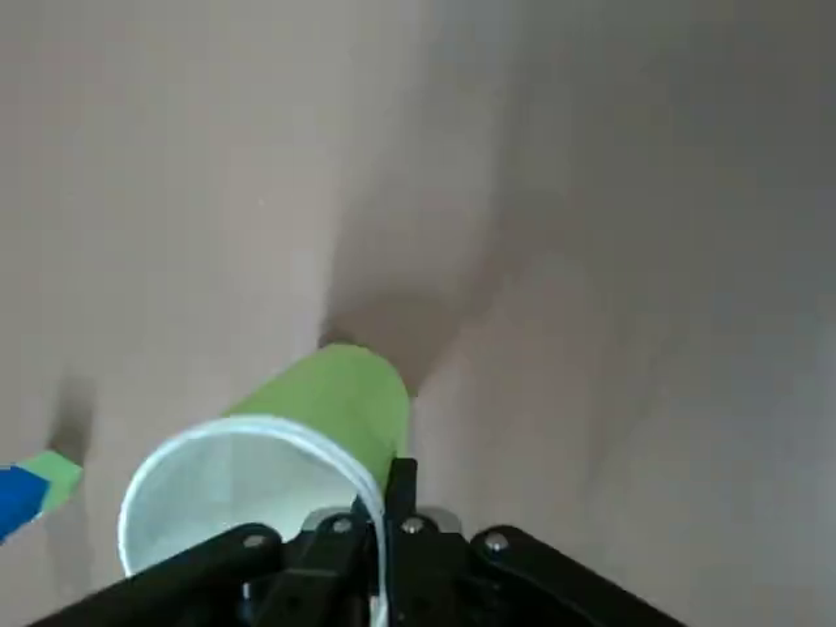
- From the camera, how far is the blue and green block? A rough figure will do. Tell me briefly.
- About 23 cm.
